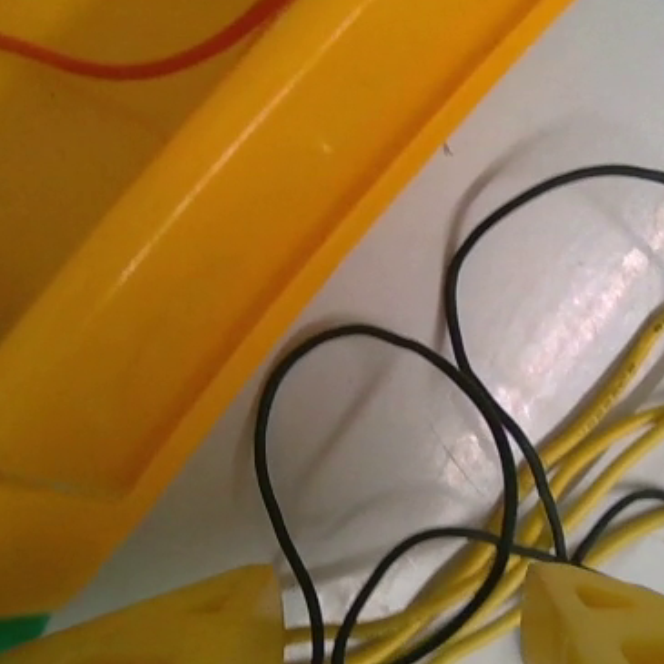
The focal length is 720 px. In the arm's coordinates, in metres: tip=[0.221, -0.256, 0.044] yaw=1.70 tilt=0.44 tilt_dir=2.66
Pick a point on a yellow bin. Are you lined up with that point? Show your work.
Yellow bin: at (210, 190)
Going straight down, the gripper lands at: (359, 529)
Gap right in the image ≈ -0.023 m
Gap up in the image ≈ 0.050 m
Image right, in the arm's axes = (cos(yaw), sin(yaw)) = (cos(1.70), sin(1.70)) = (-0.129, 0.992)
Image up, in the arm's axes = (-sin(yaw), cos(yaw)) = (-0.992, -0.129)
Move = gap right * image right + gap up * image up = -0.023 * (-0.129, 0.992) + 0.050 * (-0.992, -0.129) = (-0.047, -0.029) m
Goal = tip + move = (0.221, -0.256) + (-0.047, -0.029) = (0.174, -0.285) m
Distance to move = sqrt((-0.047)^2 + (-0.029)^2) = 0.055 m
Lined up (within 0.02 m)? 0.055 >= 0.02, so no
